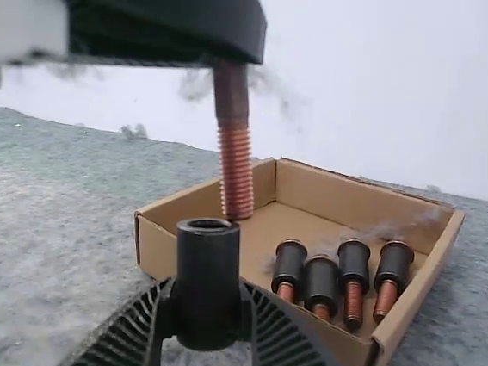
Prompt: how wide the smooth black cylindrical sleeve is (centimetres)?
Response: 1.9

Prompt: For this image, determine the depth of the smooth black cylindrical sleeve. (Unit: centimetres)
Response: 10.8

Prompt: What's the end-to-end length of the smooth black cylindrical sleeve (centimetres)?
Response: 3.8

